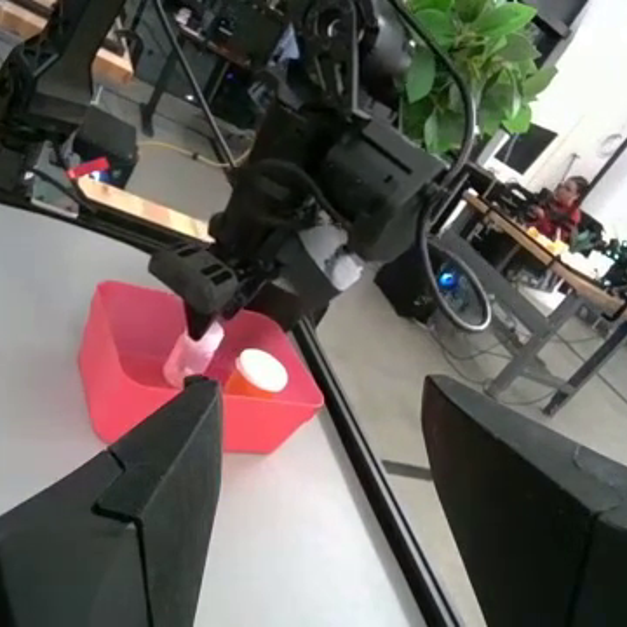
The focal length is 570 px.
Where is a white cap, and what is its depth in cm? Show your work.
Position in the image: (260, 368)
Endpoints: (242, 350), (281, 389)
Span in the image = √((281 − 242)² + (389 − 350)²) = 55 px
Physical span ≈ 4.5 cm
Distance = focal length × physical span / span in the image = 570 × 4.5 / 55 = 46.6 cm
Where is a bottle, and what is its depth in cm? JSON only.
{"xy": [190, 354], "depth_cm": 45.3}
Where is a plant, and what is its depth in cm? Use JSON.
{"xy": [478, 28], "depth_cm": 38.8}
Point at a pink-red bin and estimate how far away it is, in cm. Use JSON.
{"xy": [136, 316], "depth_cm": 47.6}
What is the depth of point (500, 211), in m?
3.706
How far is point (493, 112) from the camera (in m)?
0.458
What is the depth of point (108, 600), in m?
0.053
